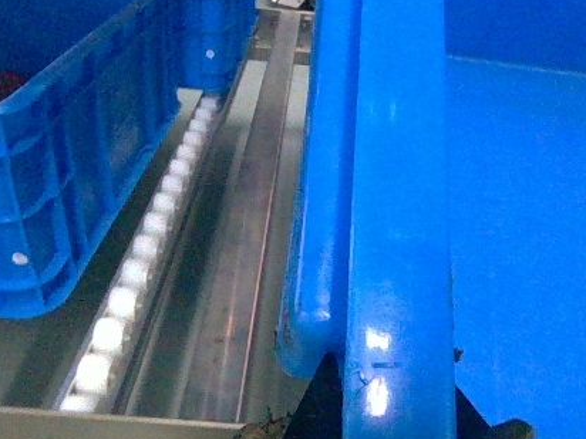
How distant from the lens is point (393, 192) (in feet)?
0.280

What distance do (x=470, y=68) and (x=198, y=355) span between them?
25.0 cm

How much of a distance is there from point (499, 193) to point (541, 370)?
0.283ft

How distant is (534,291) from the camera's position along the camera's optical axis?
250 millimetres

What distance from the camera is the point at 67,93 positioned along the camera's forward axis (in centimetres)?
42.0

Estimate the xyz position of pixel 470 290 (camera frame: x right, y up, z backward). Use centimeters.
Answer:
(7.9, -3.2, -25.0)

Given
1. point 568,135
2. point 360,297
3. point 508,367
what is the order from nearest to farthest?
point 360,297
point 508,367
point 568,135

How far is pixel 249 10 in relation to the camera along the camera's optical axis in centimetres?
92.3

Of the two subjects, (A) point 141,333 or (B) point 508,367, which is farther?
(A) point 141,333

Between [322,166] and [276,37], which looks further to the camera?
[276,37]

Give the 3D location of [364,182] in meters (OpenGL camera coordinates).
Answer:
(0.011, 0.006, -0.087)

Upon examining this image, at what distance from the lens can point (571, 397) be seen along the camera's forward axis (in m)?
0.228

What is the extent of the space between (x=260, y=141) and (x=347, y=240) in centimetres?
57.2

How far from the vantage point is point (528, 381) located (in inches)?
9.03

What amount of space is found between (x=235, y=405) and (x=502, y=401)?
0.596ft

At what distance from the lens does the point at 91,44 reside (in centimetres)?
44.6

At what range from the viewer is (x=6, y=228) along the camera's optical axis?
0.386 metres

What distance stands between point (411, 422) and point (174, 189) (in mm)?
558

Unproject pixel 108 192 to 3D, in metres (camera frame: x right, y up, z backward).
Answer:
(-0.160, 0.023, -0.514)

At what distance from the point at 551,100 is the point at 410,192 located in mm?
251

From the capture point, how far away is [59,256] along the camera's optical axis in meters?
0.434

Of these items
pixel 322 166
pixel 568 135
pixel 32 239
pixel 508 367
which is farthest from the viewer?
pixel 32 239
